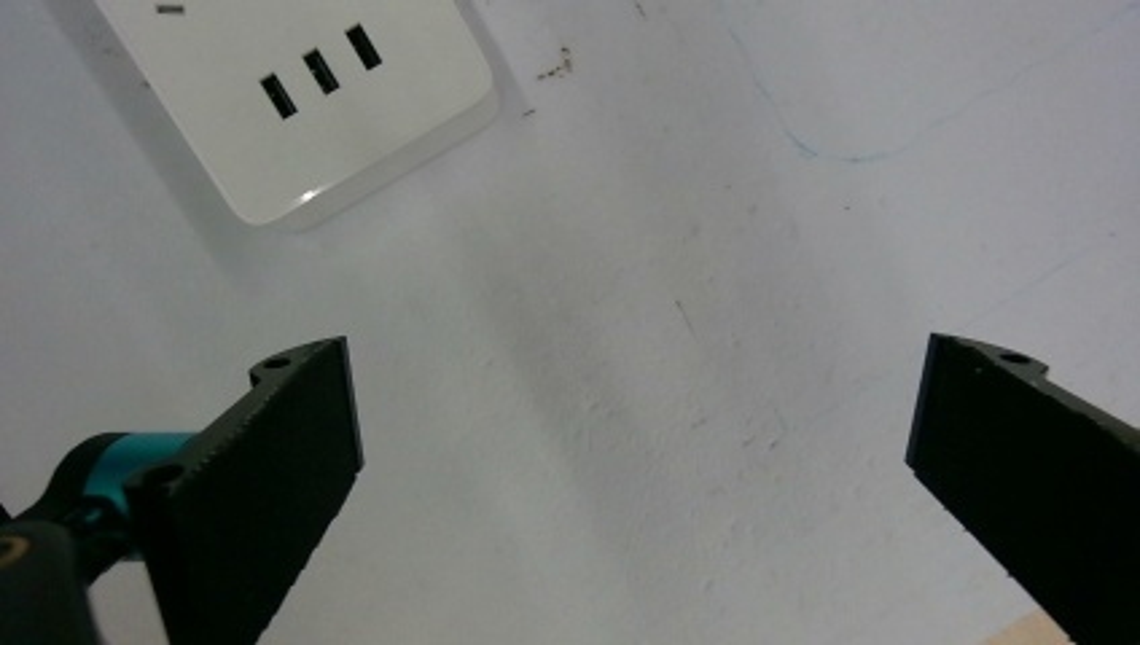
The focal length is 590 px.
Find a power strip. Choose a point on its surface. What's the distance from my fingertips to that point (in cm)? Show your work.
Where the fingertips would meet: at (615, 355), depth: about 11.2 cm
Power strip: at (307, 92), depth: about 16.5 cm
Forward = object depth - fingertip depth = 16.5 - 11.2 = 5.3 cm
Right of the fingertips: about -8.3 cm
Down from the fingertips: about -7.2 cm
Distance = sqrt(forward^2 + right^2 + down^2) = sqrt(5.3^2 + (-8.3)^2 + (-7.2)^2) = 12.2 cm
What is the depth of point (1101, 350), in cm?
22.2
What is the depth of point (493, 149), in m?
0.199
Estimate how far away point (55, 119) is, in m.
0.188
